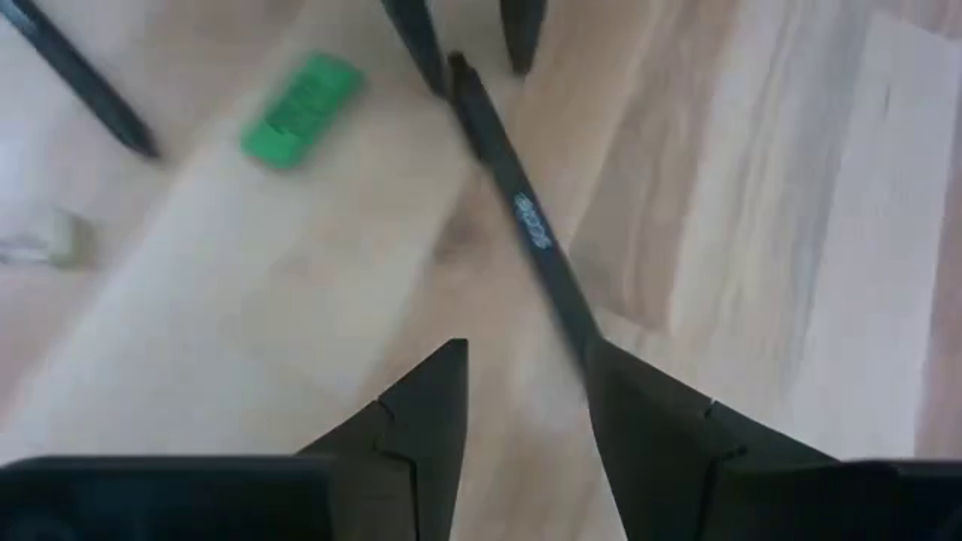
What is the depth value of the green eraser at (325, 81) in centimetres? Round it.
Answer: The camera is 18 centimetres from the green eraser at (325, 81).
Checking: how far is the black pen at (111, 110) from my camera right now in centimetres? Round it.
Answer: 16 centimetres.
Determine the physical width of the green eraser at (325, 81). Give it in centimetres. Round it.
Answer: I'd put it at 2 centimetres.
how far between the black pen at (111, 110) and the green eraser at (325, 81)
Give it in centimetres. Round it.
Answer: Just about 7 centimetres.
